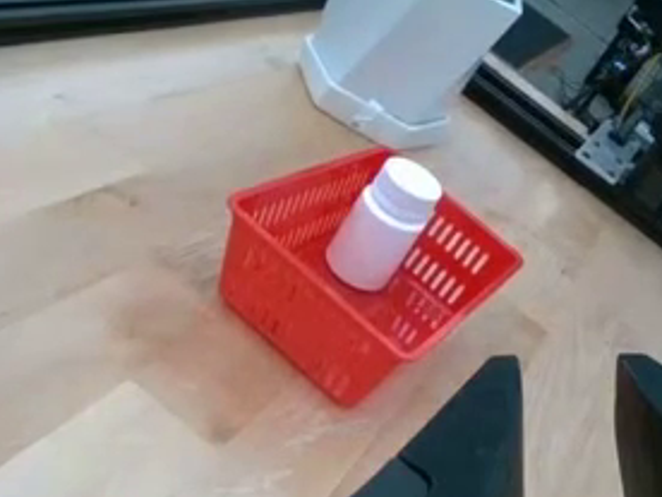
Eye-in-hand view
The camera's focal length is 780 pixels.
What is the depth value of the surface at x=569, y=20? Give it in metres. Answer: 4.970 m
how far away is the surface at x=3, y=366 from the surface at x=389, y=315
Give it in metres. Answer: 0.201 m
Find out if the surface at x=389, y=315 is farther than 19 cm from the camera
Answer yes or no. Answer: Yes
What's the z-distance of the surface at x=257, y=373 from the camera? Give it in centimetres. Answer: 37.7 cm
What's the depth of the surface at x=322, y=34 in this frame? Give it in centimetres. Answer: 61.1 cm
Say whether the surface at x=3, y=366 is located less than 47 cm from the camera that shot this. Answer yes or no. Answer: Yes
